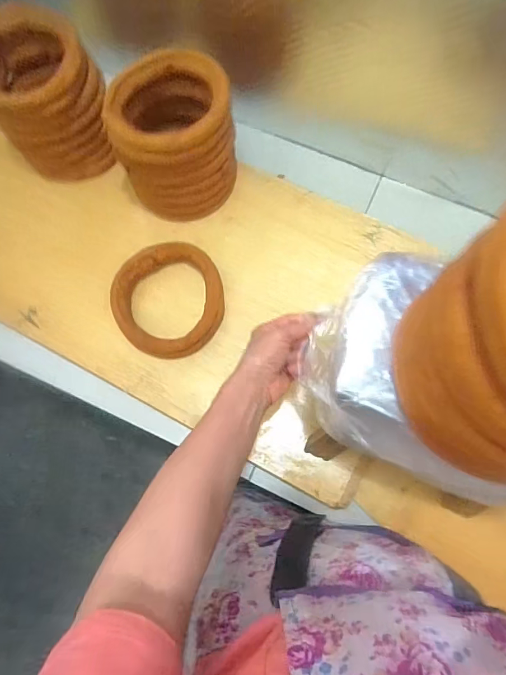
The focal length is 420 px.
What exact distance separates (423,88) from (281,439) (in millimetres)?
560

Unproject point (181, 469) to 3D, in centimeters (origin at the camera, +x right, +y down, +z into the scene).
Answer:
(-6.1, 11.2, 36.0)

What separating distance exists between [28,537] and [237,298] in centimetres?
126.1

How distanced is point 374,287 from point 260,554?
26.9 centimetres

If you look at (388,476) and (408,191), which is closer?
(388,476)

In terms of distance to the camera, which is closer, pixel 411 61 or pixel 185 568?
pixel 185 568

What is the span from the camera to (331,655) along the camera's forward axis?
0.210 meters

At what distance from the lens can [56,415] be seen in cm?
138.4

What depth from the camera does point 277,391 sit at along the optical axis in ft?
1.501

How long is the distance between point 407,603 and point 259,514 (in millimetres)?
322

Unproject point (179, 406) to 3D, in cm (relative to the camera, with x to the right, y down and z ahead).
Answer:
(-10.2, 9.6, 58.8)

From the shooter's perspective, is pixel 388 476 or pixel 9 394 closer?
pixel 388 476

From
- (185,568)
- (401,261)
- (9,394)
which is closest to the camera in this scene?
(185,568)

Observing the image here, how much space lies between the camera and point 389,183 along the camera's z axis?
670mm

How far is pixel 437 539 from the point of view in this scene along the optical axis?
0.539 metres

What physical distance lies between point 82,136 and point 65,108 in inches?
1.70

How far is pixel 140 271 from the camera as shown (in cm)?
61.4

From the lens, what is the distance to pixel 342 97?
0.690 metres

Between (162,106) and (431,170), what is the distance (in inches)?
16.51

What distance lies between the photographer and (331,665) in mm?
205

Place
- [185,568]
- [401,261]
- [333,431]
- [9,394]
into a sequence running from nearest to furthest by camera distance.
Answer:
1. [185,568]
2. [401,261]
3. [333,431]
4. [9,394]

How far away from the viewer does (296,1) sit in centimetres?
63.5

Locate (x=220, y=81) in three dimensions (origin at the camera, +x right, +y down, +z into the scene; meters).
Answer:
(-0.041, -0.327, 0.543)
